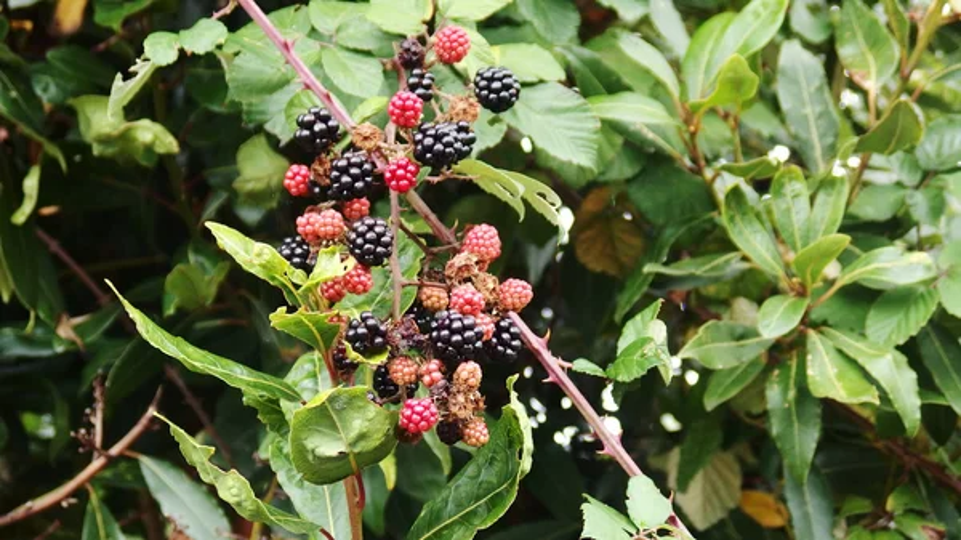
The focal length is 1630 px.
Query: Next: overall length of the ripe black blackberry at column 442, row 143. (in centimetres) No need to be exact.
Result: approximately 2 cm
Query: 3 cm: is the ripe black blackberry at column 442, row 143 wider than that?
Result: no
